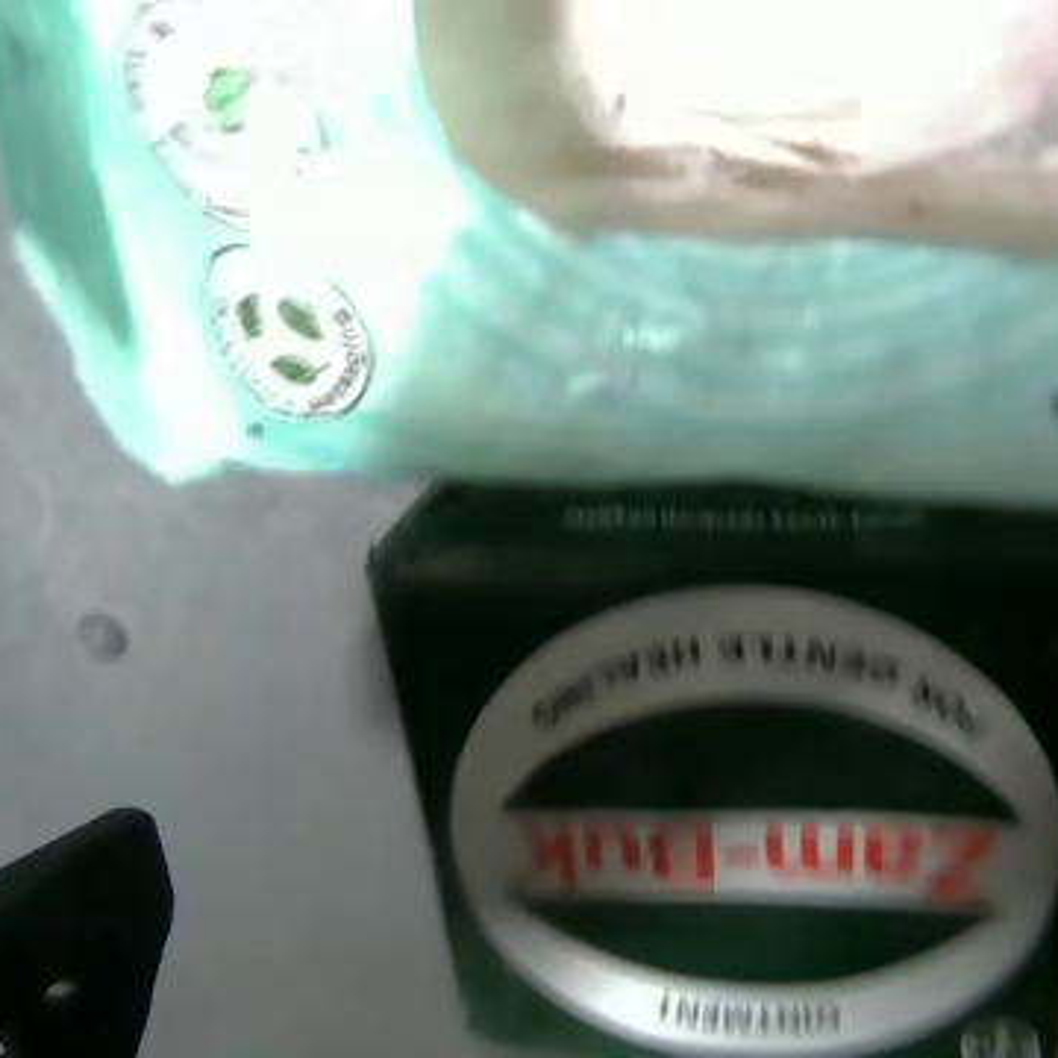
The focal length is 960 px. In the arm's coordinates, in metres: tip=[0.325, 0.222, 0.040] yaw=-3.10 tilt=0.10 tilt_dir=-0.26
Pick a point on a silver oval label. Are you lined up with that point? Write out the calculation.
Silver oval label: at (759, 780)
Going straight down, the gripper lands at: (624, 867)
Error right in the image ≈ 0.012 m
Error up in the image ≈ 0.015 m
Image right, in the arm's axes = (cos(yaw), sin(yaw)) = (cos(-3.10), sin(-3.10)) = (-0.999, -0.042)
Image up, in the arm's axes = (-sin(yaw), cos(yaw)) = (0.042, -0.999)
Move = error right × image right + error up × image up = 0.012 × (-0.999, -0.042) + 0.015 × (0.042, -0.999) = (-0.011, -0.015) m
New position = tip + move = (0.325, 0.222) + (-0.011, -0.015) = (0.314, 0.207) m
Length of the move = √((-0.011)² + (-0.015)²) = 0.019 m
Lined up (within 0.02 m)? 0.019 < 0.02, so yes
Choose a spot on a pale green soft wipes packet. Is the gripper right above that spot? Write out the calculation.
Pale green soft wipes packet: at (715, 265)
Going straight down, the gripper lands at: (624, 867)
Error right in the image ≈ 0.006 m
Error up in the image ≈ 0.060 m
Image right, in the arm's axes = (cos(yaw), sin(yaw)) = (cos(-3.10), sin(-3.10)) = (-0.999, -0.042)
Image up, in the arm's axes = (-sin(yaw), cos(yaw)) = (0.042, -0.999)
Move = error right × image right + error up × image up = 0.006 × (-0.999, -0.042) + 0.060 × (0.042, -0.999) = (-0.003, -0.060) m
New position = tip + move = (0.325, 0.222) + (-0.003, -0.060) = (0.322, 0.162) m
Length of the move = √((-0.003)² + (-0.060)²) = 0.060 m
Lined up (within 0.02 m)? 0.060 ≥ 0.02, so no
